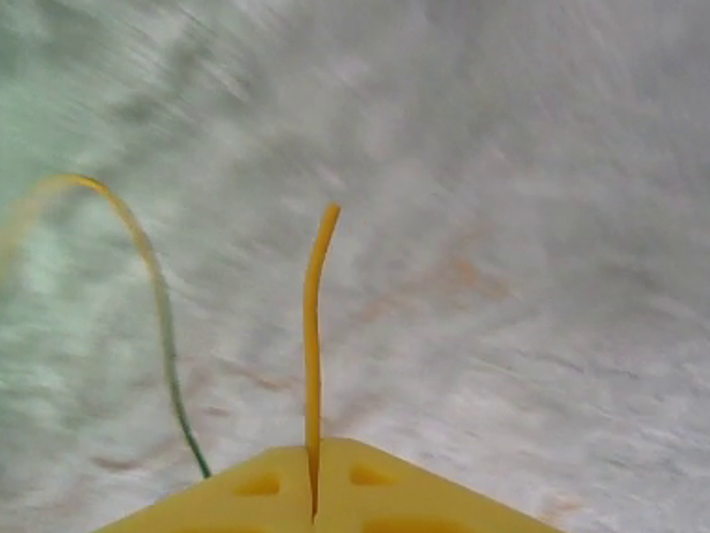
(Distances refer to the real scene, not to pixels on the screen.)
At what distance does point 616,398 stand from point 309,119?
79 mm

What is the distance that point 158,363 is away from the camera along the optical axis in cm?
19.1

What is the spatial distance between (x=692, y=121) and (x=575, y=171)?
0.065 ft

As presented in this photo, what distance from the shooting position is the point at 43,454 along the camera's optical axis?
22.8 cm

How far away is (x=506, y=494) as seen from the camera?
0.149 meters

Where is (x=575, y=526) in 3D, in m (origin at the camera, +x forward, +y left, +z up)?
(0.143, -0.041, -0.049)

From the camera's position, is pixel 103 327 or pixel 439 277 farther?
pixel 103 327

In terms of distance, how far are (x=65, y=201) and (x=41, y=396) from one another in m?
0.066

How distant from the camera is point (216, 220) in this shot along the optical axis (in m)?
0.169

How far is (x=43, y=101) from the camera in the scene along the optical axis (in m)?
0.190

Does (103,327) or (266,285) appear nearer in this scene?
(266,285)

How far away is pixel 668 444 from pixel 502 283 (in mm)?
39

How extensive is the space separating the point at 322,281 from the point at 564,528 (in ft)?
0.221

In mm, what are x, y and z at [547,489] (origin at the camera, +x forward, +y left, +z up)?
(144, -36, -42)

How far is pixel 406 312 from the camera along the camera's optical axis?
5.91 inches

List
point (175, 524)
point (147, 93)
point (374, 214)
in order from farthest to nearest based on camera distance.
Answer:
point (147, 93) > point (374, 214) > point (175, 524)

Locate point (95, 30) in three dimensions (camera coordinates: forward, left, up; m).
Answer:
(0.174, 0.065, 0.059)

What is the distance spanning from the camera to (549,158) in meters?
0.128

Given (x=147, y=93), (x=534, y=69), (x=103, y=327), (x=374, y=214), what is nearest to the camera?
(x=534, y=69)

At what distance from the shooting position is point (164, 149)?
0.172 metres

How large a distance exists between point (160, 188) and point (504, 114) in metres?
0.088

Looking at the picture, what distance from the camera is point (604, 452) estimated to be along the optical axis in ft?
0.449

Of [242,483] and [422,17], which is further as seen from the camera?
[422,17]
